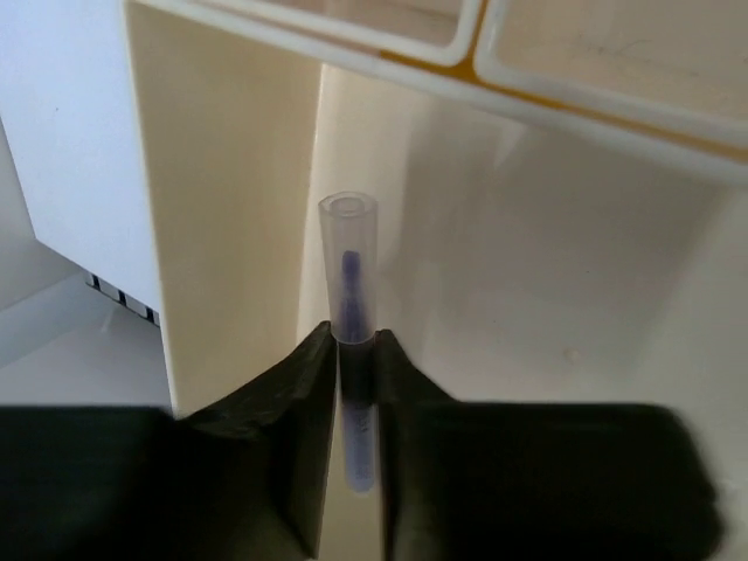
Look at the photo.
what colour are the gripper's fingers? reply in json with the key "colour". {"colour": "black"}
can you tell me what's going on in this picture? a dark two-fingered gripper is holding a slim, see-through tube-like object with something dark inside it. it's over a pale, cream-coloured surface with a raised side wall. along the top there's the edge of a whitish divided container, and a white panel sits off to the left.
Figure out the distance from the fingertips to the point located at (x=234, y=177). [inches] approximately 2.4 in
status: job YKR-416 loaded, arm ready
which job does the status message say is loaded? the loaded job is YKR-416.
